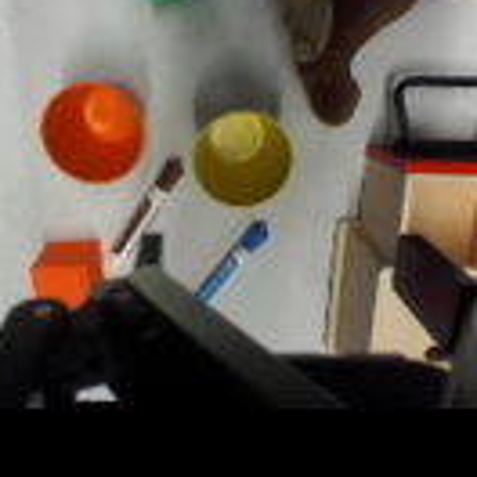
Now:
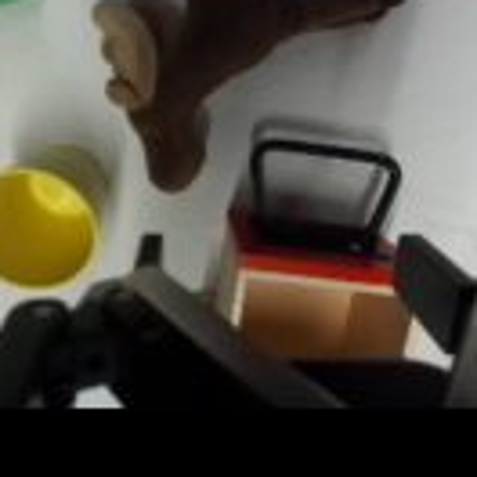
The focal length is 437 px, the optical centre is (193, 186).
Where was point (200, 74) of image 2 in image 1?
[362, 26]
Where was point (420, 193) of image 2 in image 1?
out of view
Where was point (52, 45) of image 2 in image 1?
[225, 23]
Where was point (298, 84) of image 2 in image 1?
[423, 32]
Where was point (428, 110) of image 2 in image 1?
out of view
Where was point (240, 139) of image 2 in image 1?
[376, 83]
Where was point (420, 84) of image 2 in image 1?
out of view
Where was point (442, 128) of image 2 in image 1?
out of view
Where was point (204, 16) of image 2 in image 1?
out of view
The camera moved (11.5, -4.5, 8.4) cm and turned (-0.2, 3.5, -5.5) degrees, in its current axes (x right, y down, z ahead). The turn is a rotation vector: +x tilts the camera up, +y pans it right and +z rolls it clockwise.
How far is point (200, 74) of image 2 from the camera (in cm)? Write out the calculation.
Same point in image 1: (362, 26)
Lens distortion: small
Without the rotation = (362, 26) rotated by (0.2, -3.5, 5.5) degrees = (346, 43)
Disparity in x = 346 - 200 = 146 px
Pixels from centre = 346 - 193 = 153 px
Depth = (focal length * move right - pixels from centre * move ahead) / disparity = (437 * 11.5 - 153 * 8.4) / 146 = (5025.5 - 1285.2) / 146 = 3740.3 / 146 = 25.6 cm
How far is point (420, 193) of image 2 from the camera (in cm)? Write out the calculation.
Same point in image 1: out of view, so can't triangulate
Estimated depth ~ 33.4 cm
